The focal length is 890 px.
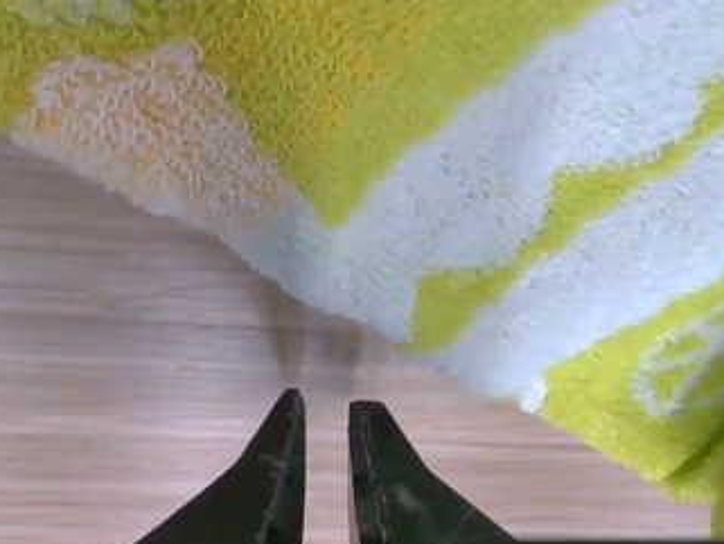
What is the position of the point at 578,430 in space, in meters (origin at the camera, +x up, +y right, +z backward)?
(-0.027, 0.037, -0.151)

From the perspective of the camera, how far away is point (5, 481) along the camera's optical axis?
163 mm

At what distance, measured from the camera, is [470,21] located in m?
0.100

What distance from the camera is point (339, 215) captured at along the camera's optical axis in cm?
11.2

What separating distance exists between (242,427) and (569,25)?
0.308ft

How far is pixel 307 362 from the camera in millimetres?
153

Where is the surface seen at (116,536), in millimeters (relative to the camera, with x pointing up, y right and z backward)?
(-54, -50, -177)

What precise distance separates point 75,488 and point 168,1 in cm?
10.7

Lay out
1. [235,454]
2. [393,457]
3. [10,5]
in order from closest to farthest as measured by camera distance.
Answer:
1. [10,5]
2. [393,457]
3. [235,454]

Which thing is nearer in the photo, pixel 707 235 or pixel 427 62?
pixel 427 62

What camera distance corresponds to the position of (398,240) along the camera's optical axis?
4.54 inches

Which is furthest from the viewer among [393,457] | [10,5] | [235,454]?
[235,454]

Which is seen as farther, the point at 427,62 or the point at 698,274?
the point at 698,274

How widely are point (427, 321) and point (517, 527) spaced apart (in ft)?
0.289

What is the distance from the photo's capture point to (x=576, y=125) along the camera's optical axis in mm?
111

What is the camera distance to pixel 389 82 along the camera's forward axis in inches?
4.05

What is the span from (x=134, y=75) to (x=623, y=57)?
2.24 inches

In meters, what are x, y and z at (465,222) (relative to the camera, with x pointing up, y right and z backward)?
(0.006, 0.013, -0.116)

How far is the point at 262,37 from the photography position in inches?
3.83

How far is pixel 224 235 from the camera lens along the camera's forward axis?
4.46 inches

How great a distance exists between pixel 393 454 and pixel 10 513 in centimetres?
9.4

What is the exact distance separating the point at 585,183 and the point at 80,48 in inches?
2.51

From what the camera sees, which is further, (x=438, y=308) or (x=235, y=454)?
(x=235, y=454)
